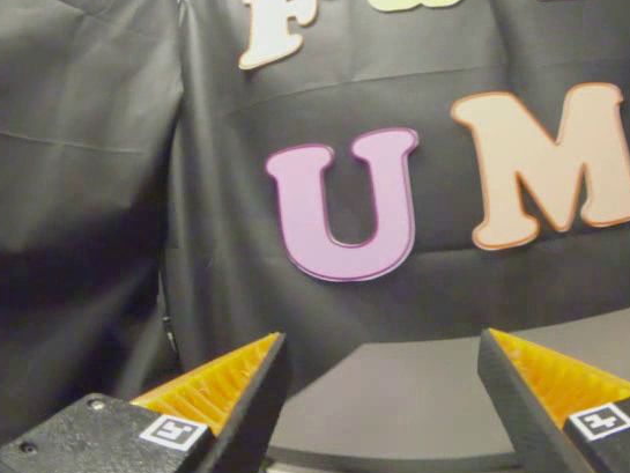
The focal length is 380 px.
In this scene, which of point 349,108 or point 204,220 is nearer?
point 349,108

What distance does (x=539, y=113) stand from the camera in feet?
1.483

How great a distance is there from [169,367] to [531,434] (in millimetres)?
700

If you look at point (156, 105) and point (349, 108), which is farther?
point (156, 105)

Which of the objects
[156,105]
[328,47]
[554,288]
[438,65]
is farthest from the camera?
[156,105]

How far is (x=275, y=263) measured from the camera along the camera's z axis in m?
0.613

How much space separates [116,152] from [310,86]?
0.420m

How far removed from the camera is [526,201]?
17.83 inches

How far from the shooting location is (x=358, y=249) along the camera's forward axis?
1.811 feet

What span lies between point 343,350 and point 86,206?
535 mm

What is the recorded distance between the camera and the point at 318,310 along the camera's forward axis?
0.576 meters

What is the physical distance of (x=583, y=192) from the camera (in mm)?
419

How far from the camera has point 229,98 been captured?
0.692m

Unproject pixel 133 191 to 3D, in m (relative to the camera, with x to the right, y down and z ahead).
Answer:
(-0.366, -0.087, 0.692)

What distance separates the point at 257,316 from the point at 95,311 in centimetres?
32.3

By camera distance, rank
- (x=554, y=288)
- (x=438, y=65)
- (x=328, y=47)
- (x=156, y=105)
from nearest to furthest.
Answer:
(x=554, y=288) < (x=438, y=65) < (x=328, y=47) < (x=156, y=105)

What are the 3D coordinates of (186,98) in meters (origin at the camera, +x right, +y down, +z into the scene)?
(-0.286, -0.318, 0.727)

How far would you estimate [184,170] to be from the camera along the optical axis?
700 mm

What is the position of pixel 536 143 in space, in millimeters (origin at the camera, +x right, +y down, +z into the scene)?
(307, -142, 447)

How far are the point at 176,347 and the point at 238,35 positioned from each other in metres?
0.737

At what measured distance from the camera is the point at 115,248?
67.0 cm

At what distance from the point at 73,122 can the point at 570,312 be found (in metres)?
0.934

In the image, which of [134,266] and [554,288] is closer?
[554,288]
